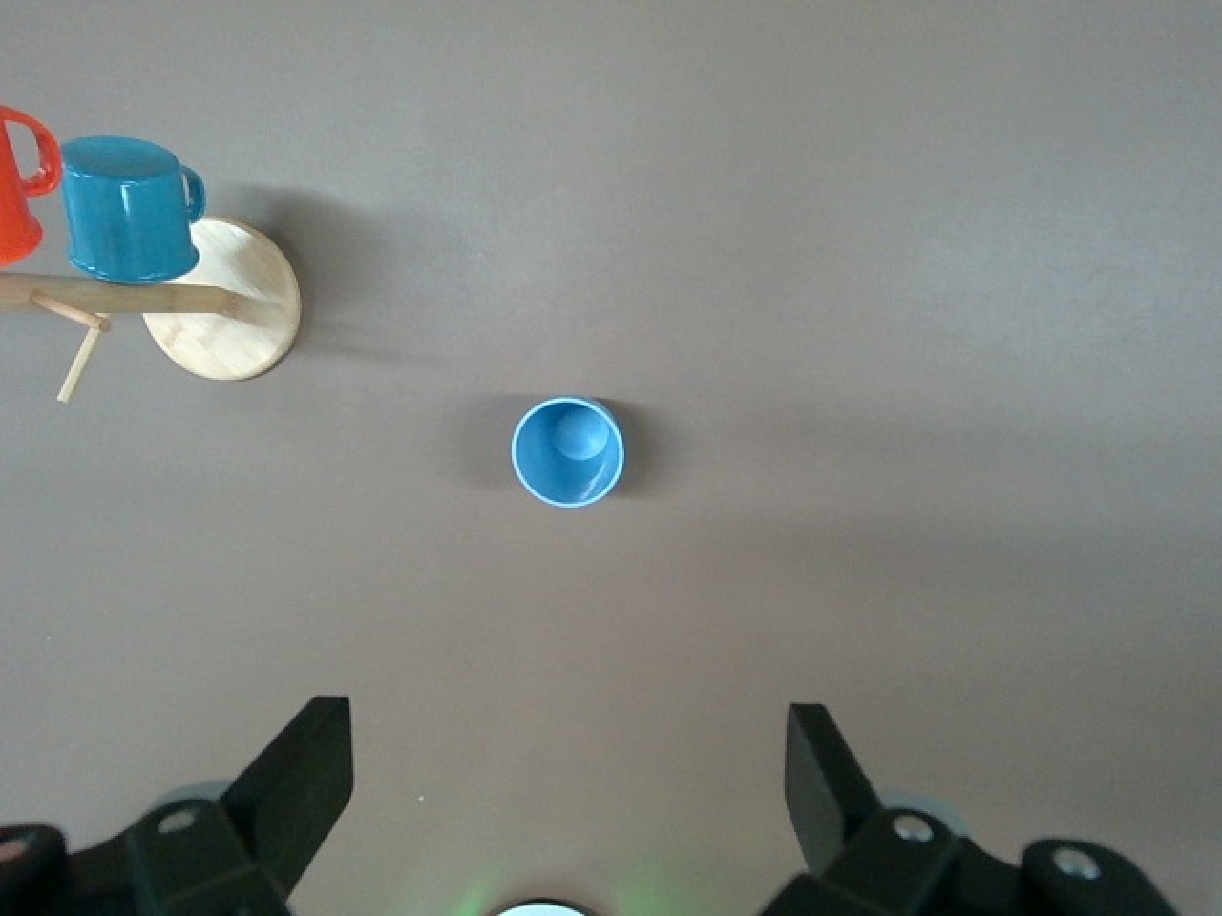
Prompt: With the wrist camera held in place, toward which side should the holder located at (226, 319) be moved to centre it horizontally in the image?
a. right
b. left
Response: a.

Prompt: Is the blue cup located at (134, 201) wider than a width of 0.07 metres?
a. No
b. Yes
Response: b.

